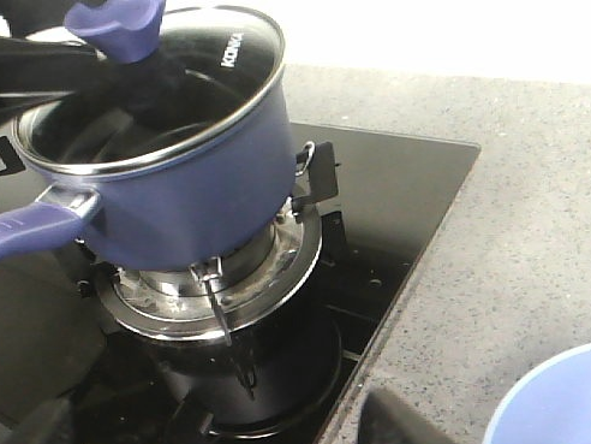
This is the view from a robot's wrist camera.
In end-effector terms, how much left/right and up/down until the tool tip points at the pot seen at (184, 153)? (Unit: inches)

left 0.6 inches / up 1.0 inches

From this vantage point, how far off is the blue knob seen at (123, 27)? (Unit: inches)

11.7 inches

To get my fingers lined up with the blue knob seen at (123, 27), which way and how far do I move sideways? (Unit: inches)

left 1.8 inches

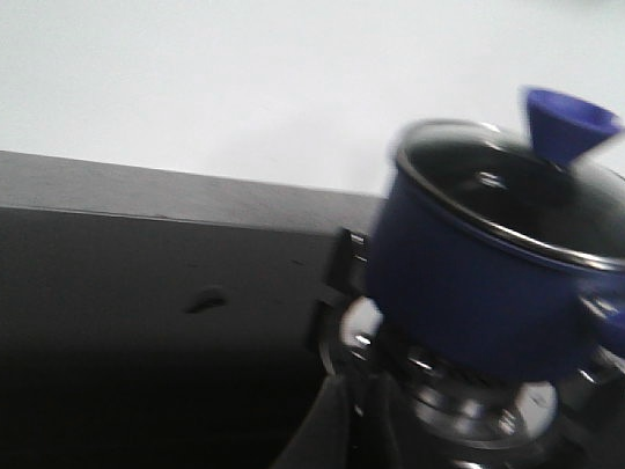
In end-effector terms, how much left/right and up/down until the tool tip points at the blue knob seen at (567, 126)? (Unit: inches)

right 4.2 inches / up 1.2 inches

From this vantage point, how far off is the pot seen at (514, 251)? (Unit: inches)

10.1 inches

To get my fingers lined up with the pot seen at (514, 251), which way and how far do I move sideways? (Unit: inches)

right 2.8 inches

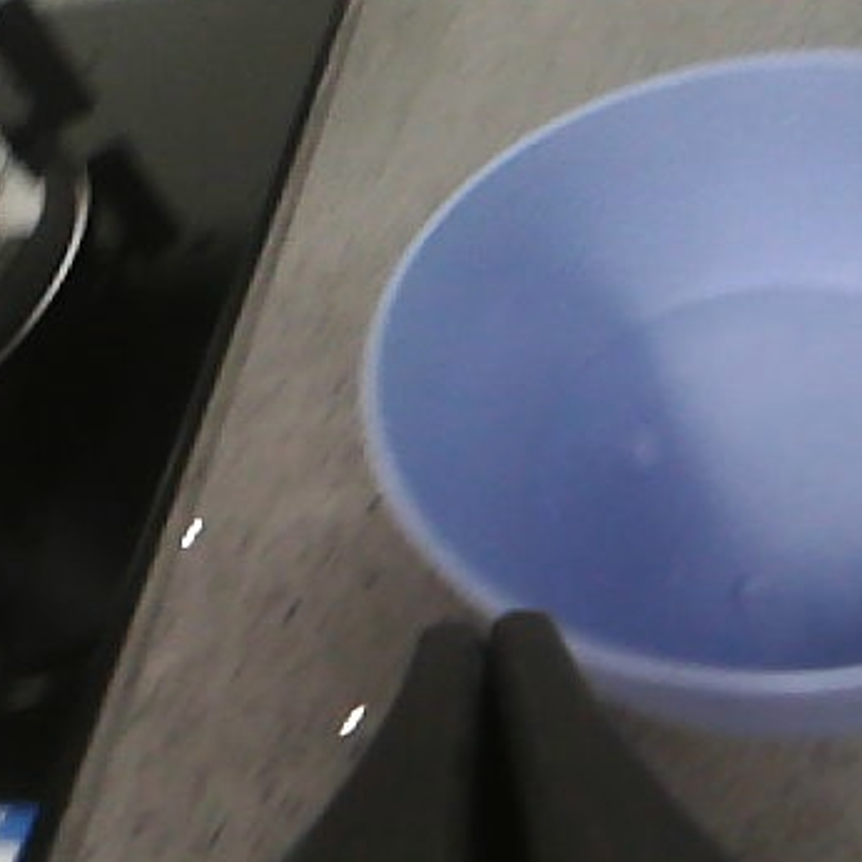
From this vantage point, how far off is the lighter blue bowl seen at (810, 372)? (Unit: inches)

11.0 inches

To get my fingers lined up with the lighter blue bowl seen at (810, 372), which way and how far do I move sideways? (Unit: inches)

right 2.9 inches

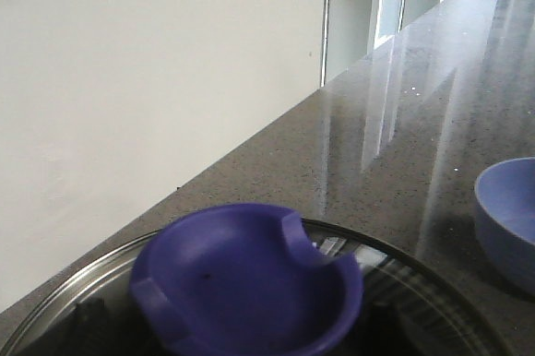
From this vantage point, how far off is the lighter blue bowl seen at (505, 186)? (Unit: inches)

15.8 inches

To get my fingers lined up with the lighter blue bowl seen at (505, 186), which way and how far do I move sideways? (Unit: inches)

right 9.2 inches

